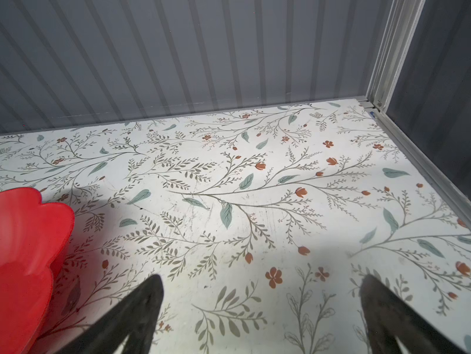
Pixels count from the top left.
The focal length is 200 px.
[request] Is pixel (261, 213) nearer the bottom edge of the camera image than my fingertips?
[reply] no
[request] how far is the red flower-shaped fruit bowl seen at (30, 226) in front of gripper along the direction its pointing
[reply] 11.1 centimeters
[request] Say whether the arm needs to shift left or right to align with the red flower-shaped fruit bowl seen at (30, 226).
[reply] left
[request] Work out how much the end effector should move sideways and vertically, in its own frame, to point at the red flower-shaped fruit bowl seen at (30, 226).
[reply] left by 25.4 centimeters; down by 6.0 centimeters
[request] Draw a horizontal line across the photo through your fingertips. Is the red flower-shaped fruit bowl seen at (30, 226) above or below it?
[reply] above
